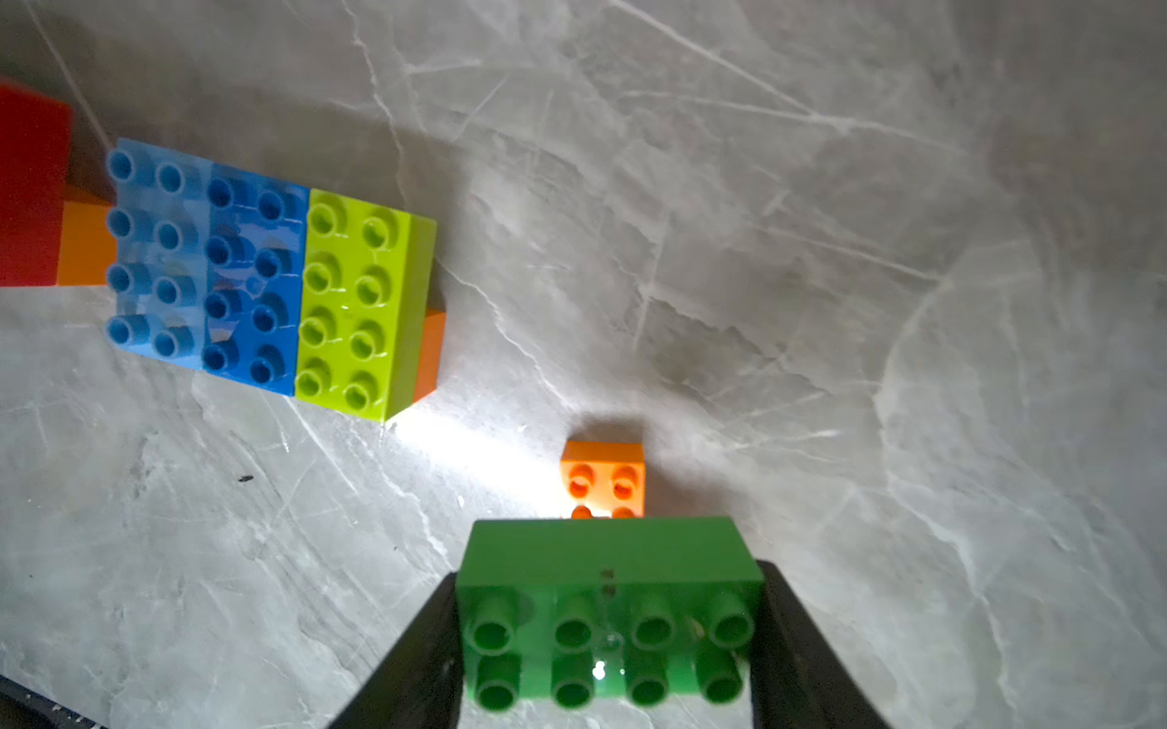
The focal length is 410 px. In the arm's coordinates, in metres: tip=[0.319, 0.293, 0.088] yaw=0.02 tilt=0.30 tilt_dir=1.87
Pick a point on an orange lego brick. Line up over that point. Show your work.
Orange lego brick: pixel (602, 469)
Where the gripper would land: (583, 596)
Gap right in the picture ~ 0.002 m
Gap up in the picture ~ 0.004 m
Picture right, in the arm's axes = (cos(yaw), sin(yaw)) = (cos(0.02), sin(0.02)) = (1.000, 0.020)
Picture up, in the arm's axes = (-sin(yaw), cos(yaw)) = (-0.020, 1.000)
Move = gap right * picture right + gap up * picture up = 0.002 * (1.000, 0.020) + 0.004 * (-0.020, 1.000) = (0.002, 0.004) m
Goal = tip + move = (0.319, 0.293) + (0.002, 0.004) = (0.321, 0.297) m
Length of the move = sqrt(0.002**2 + 0.004**2) = 0.004 m
Lined up before the move (within 0.02 m)? 0.004 < 0.02, so yes
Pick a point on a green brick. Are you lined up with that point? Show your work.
Green brick: pixel (629, 593)
Where the gripper would land: (583, 596)
Gap right in the picture ~ 0.010 m
Gap up in the picture ~ 0.009 m
Picture right, in the arm's axes = (cos(yaw), sin(yaw)) = (cos(0.02), sin(0.02)) = (1.000, 0.020)
Picture up, in the arm's axes = (-sin(yaw), cos(yaw)) = (-0.020, 1.000)
Move = gap right * picture right + gap up * picture up = 0.010 * (1.000, 0.020) + 0.009 * (-0.020, 1.000) = (0.010, 0.009) m
Goal = tip + move = (0.319, 0.293) + (0.010, 0.009) = (0.329, 0.302) m
Length of the move = sqrt(0.010**2 + 0.009**2) = 0.013 m
Lined up (within 0.02 m)? 0.013 < 0.02, so yes
